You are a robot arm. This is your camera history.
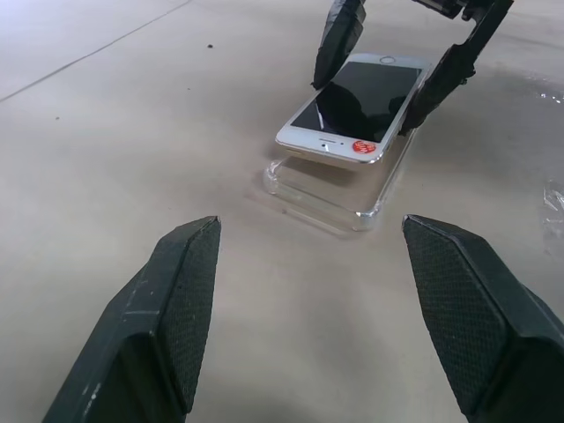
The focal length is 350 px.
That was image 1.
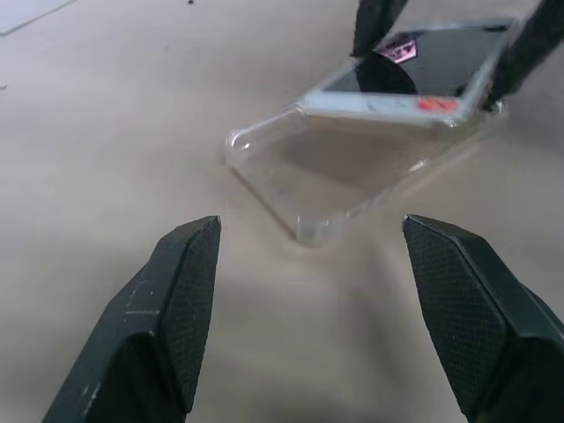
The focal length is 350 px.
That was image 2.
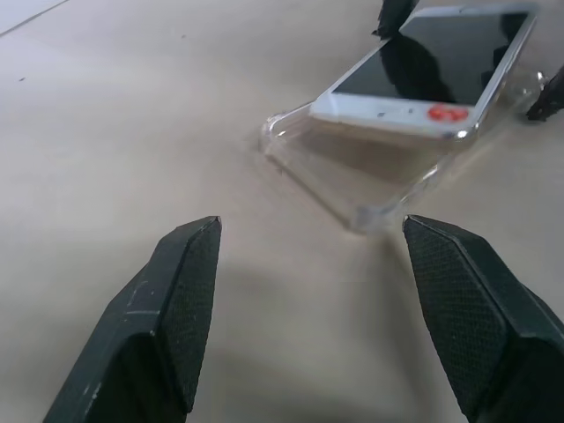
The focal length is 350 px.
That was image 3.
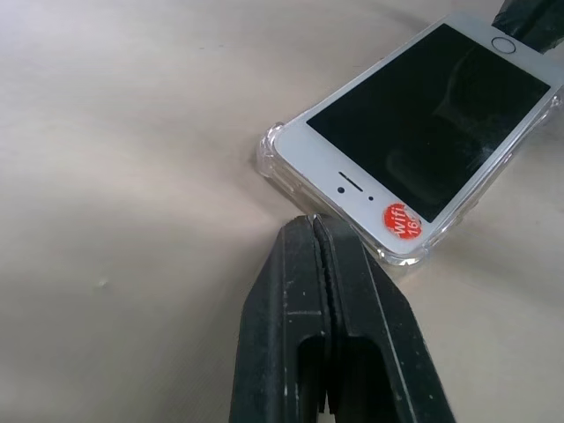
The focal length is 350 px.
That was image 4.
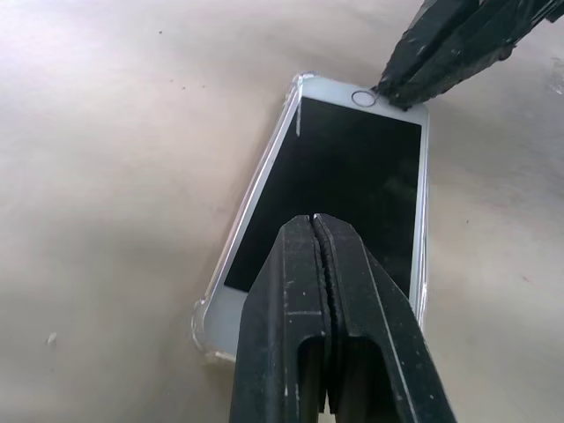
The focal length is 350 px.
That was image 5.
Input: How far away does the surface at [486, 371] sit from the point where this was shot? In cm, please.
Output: ~10.0 centimetres
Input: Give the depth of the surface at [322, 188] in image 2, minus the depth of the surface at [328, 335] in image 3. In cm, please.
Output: 4.5 centimetres
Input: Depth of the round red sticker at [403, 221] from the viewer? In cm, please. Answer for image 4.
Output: ~10.1 centimetres
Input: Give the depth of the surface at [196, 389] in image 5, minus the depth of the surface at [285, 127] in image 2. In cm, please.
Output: -6.7 centimetres
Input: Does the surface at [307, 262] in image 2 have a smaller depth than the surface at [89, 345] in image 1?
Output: no
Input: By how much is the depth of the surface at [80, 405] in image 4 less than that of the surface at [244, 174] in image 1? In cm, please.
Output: 10.6 centimetres
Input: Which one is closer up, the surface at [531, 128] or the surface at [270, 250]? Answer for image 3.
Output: the surface at [270, 250]
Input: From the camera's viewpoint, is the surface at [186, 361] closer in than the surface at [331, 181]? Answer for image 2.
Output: yes
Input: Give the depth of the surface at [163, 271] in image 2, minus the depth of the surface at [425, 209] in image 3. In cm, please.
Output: -4.8 centimetres
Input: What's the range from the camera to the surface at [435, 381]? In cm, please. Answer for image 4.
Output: ~5.1 centimetres
